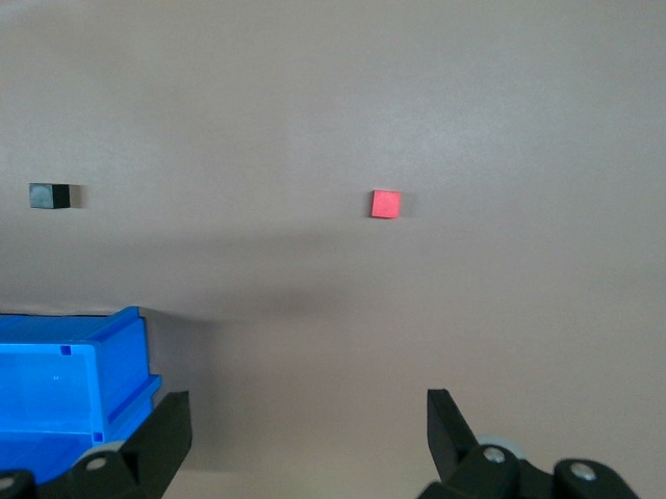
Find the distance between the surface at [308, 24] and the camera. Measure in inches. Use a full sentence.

The surface at [308, 24] has a depth from the camera of 21.3 in.

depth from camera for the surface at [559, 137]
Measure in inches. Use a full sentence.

In this image, the depth of the surface at [559, 137] is roughly 21.4 in.

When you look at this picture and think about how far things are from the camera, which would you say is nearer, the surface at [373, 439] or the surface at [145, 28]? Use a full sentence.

Between the surface at [373, 439] and the surface at [145, 28], the one that comes first in depth is the surface at [145, 28].

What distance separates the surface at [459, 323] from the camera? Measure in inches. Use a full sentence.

Looking through the camera, the surface at [459, 323] is about 23.6 in away.

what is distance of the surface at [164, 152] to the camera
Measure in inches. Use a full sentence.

In this image, the depth of the surface at [164, 152] is roughly 23.0 in.

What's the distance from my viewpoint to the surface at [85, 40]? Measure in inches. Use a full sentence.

Seen from the camera, the surface at [85, 40] lies at a depth of 22.3 in.

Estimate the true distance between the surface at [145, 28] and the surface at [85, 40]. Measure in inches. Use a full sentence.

The 3D distance between the surface at [145, 28] and the surface at [85, 40] comes to 3.5 in.

